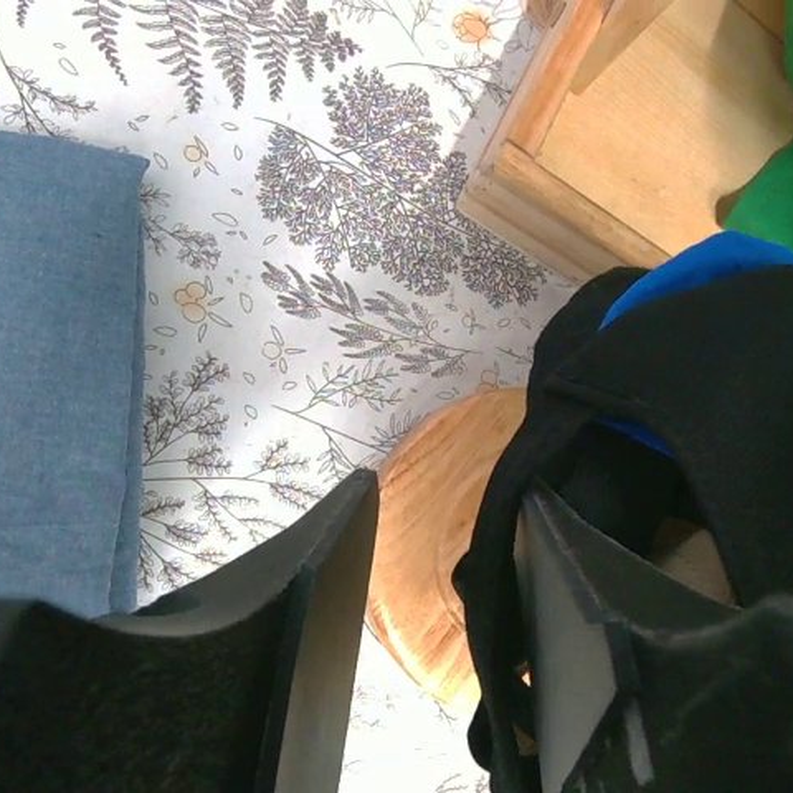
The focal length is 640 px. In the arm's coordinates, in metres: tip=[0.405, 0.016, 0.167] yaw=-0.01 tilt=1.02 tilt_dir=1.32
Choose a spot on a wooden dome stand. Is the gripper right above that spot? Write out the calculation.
Wooden dome stand: pixel (433, 478)
Spot straight below the gripper: (325, 476)
Gap right in the image ≈ 0.045 m
Gap up in the image ≈ -0.001 m
Image right, in the arm's axes = (cos(yaw), sin(yaw)) = (cos(-0.01), sin(-0.01)) = (1.000, -0.010)
Image up, in the arm's axes = (-sin(yaw), cos(yaw)) = (0.010, 1.000)
Move = gap right × image right + gap up × image up = 0.045 × (1.000, -0.010) + (-0.001) × (0.010, 1.000) = (0.045, -0.001) m
Target = tip + move = (0.405, 0.016) + (0.045, -0.001) = (0.450, 0.015) m
Distance to move = √(0.045² + (-0.001)²) = 0.045 m
Lined up (within 0.02 m)? 0.045 ≥ 0.02, so no
